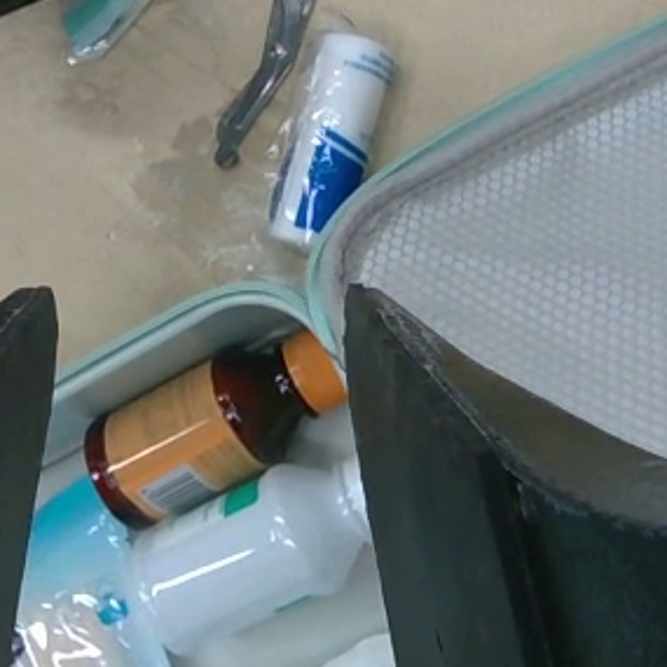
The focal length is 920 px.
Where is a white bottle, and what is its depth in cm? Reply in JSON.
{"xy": [282, 539], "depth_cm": 30.3}
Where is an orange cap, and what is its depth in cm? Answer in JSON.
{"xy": [307, 370], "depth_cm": 31.7}
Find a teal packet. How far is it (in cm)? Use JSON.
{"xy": [104, 5], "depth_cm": 42.4}
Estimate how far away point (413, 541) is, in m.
0.101
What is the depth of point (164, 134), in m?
0.408
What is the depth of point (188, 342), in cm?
31.4
